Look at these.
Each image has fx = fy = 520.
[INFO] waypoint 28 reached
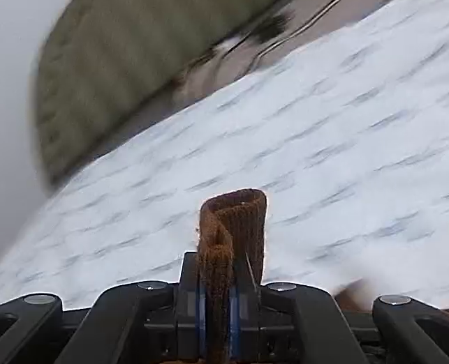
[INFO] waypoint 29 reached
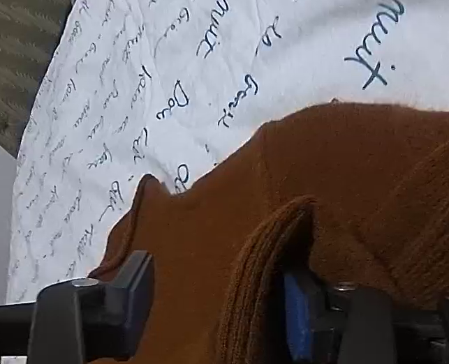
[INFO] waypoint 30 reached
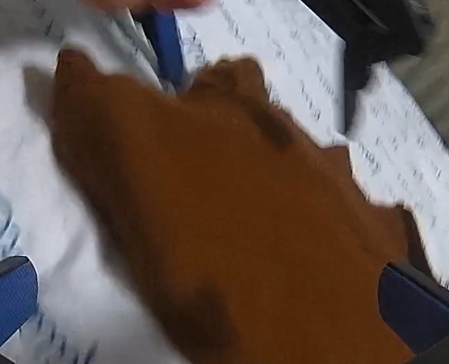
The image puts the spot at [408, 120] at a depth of 0.76 m.
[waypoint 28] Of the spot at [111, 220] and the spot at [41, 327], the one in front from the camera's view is the spot at [41, 327].
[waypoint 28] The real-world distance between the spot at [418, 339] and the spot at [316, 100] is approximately 0.48 m.
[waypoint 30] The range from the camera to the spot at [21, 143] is 0.17 m.
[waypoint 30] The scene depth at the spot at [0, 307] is 0.10 m.
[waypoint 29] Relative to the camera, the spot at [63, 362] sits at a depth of 0.07 m.
